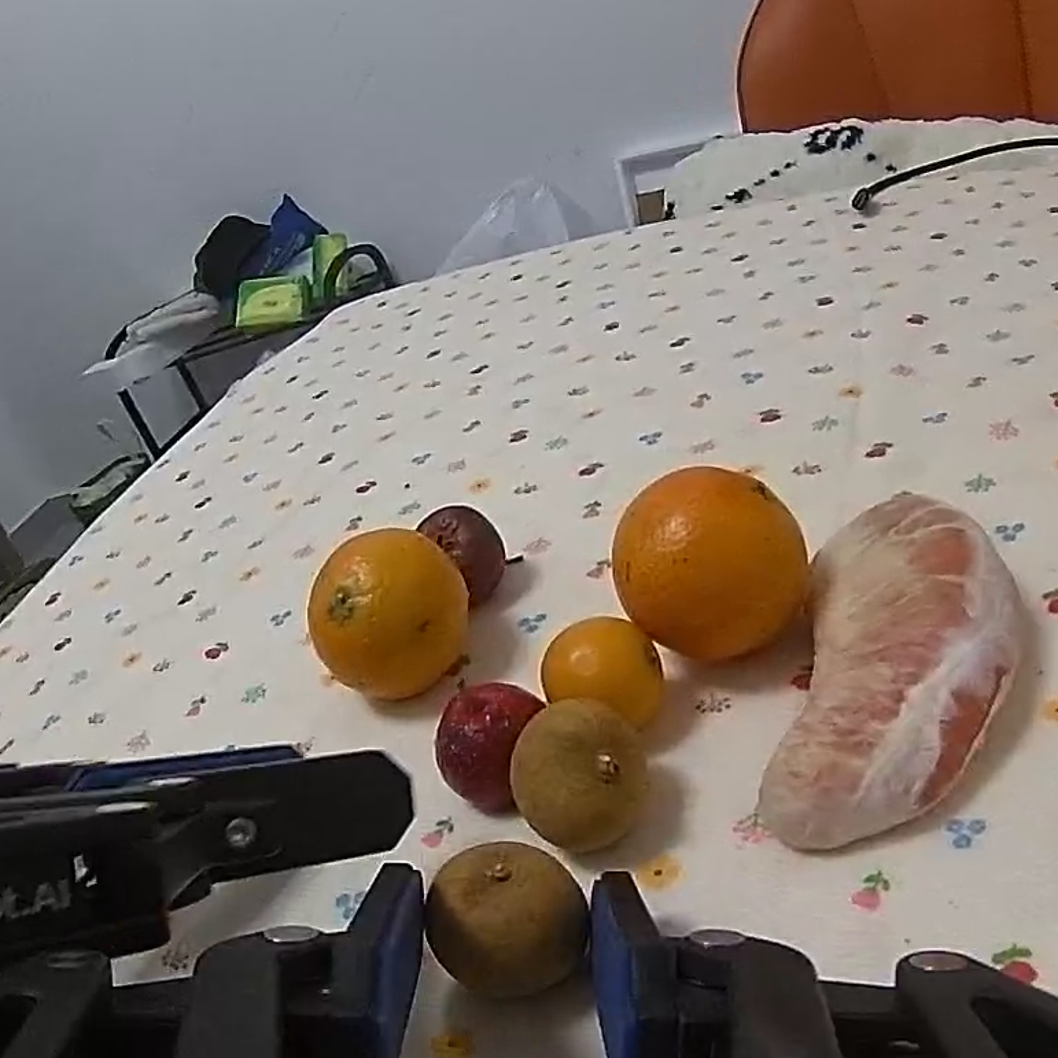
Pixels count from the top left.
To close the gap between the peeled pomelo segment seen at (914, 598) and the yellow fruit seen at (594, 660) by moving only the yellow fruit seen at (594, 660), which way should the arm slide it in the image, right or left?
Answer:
right
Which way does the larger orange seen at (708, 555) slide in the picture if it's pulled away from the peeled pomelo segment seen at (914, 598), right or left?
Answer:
left
